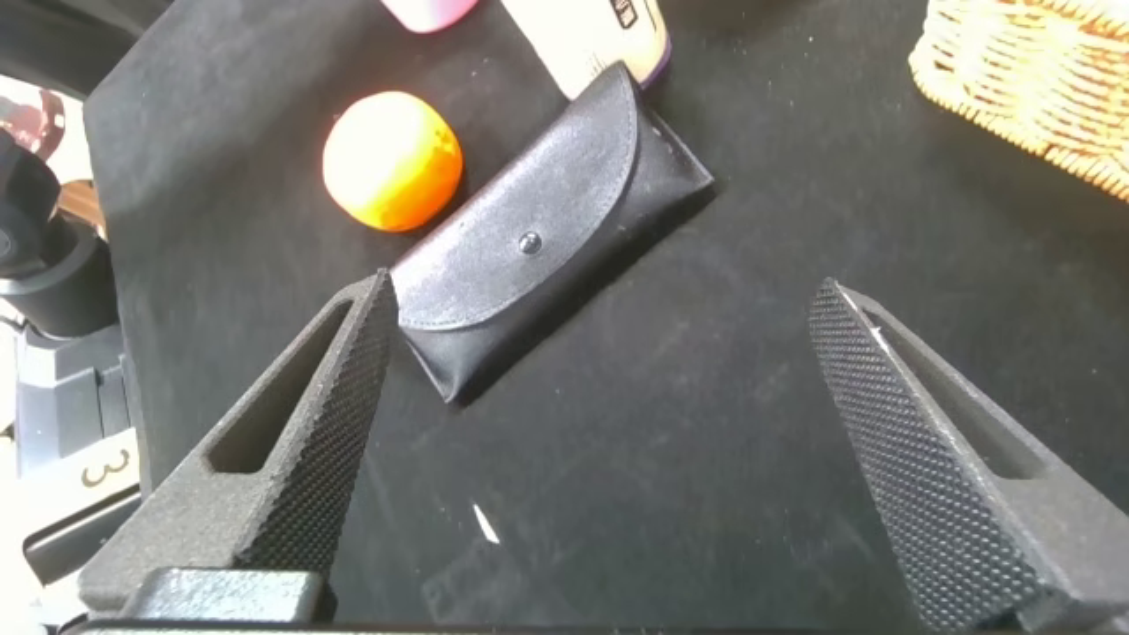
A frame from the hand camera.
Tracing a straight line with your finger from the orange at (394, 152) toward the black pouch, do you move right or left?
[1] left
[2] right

[2] right

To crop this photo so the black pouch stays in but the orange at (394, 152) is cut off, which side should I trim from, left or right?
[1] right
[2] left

[2] left

